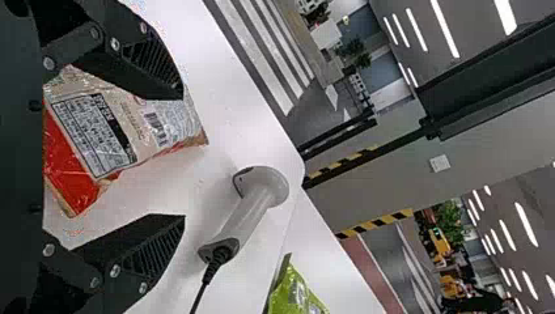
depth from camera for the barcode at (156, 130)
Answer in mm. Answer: 256
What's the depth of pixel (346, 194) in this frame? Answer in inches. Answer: 101.6
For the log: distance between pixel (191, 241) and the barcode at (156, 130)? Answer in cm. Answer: 13.3
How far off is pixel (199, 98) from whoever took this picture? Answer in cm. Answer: 44.9
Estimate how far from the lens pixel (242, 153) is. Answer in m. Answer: 0.493
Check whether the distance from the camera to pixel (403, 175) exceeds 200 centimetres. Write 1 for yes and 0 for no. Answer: 1
